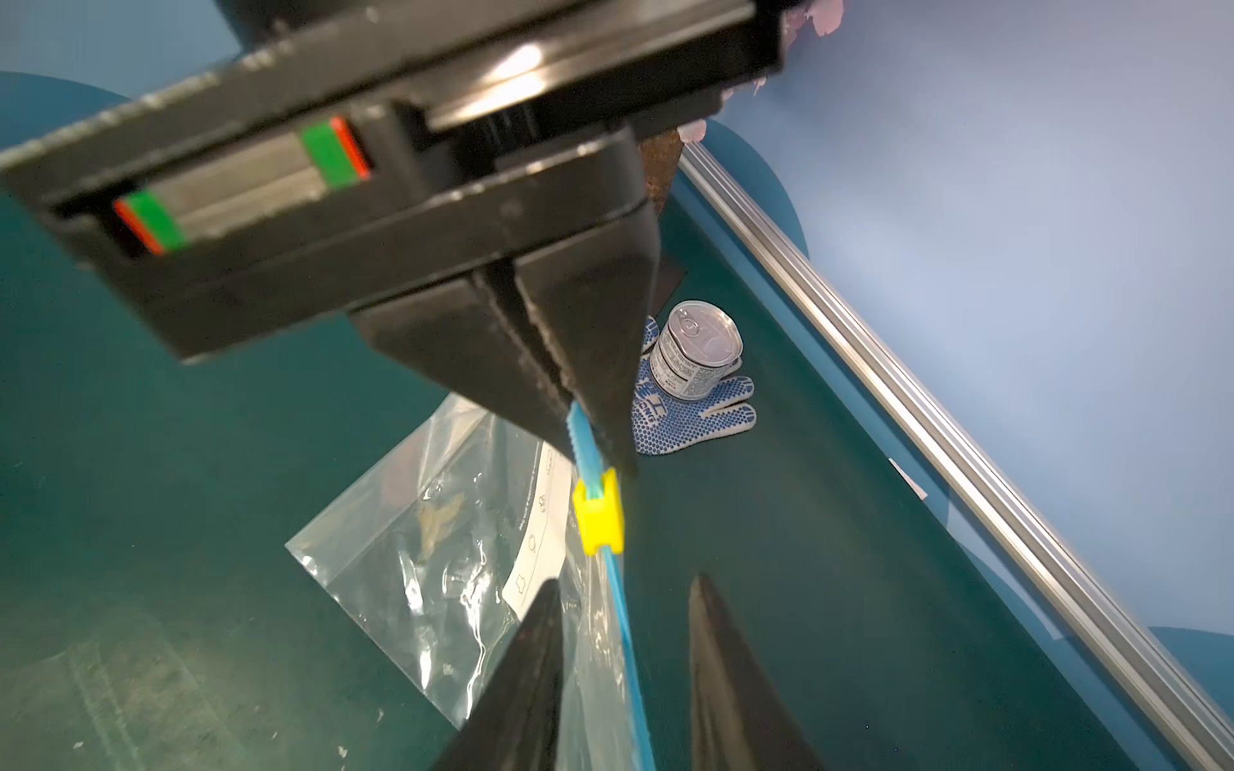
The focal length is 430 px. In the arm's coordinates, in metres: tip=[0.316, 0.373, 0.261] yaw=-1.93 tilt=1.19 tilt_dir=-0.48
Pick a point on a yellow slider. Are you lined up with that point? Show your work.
Yellow slider: pixel (598, 521)
Going straight down, the gripper lands at: (511, 706)
Error right in the image ≈ -0.009 m (measured in the arm's xy plane; from this camera angle, the point appears right of the landing spot)
Error up in the image ≈ 0.013 m
Image right, in the arm's axes = (cos(yaw), sin(yaw)) = (cos(-1.93), sin(-1.93)) = (-0.352, -0.936)
Image up, in the arm's axes = (-sin(yaw), cos(yaw)) = (0.936, -0.352)
Move = error right × image right + error up × image up = -0.009 × (-0.352, -0.936) + 0.013 × (0.936, -0.352) = (0.015, 0.004) m
New position = tip + move = (0.316, 0.373) + (0.015, 0.004) = (0.331, 0.377) m
Distance to move = √(0.015² + 0.004²) = 0.016 m
Lined up (within 0.02 m)? 0.016 < 0.02, so yes
